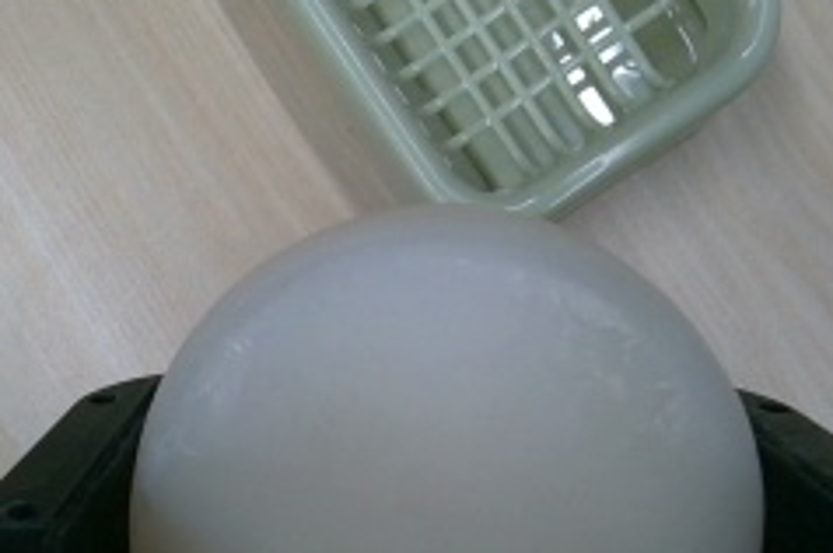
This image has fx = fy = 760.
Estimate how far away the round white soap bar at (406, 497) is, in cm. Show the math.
Real size ≈ 6.4 cm
Edge pixels: (134, 497), (761, 497)
Size in pixels = 761 - 134 = 627 px
Depth = focal length × real size / size in pixels = 760 × 6.4 / 627 = 7.8 cm
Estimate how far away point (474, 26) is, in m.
0.180
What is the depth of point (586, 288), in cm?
7.4
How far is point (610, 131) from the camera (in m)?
0.160
